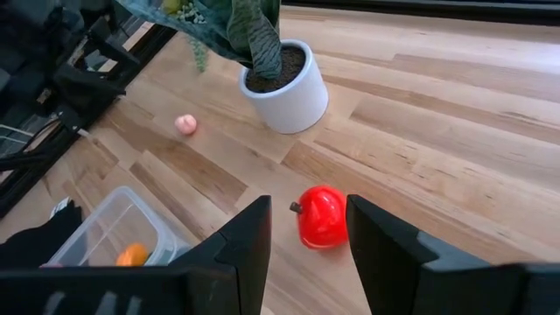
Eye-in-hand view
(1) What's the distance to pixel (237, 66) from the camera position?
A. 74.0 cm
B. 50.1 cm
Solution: B
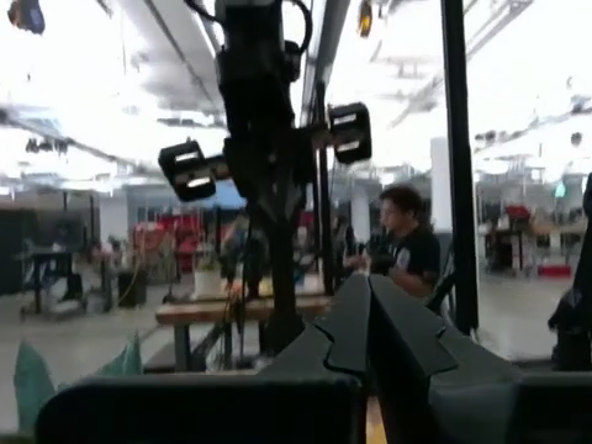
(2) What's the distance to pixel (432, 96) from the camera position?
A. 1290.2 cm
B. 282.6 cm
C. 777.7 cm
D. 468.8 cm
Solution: D
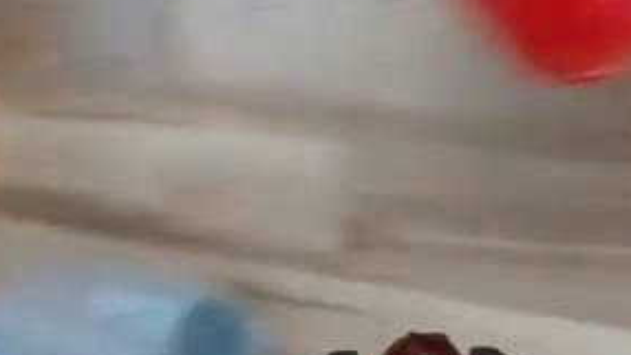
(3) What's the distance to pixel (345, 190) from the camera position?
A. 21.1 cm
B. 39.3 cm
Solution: A
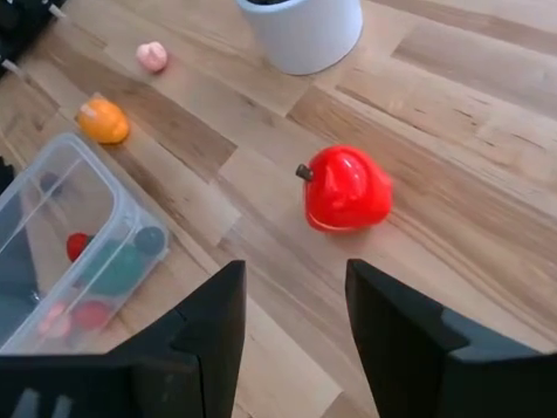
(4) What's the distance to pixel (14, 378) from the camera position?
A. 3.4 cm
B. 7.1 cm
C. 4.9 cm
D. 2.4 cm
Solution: A
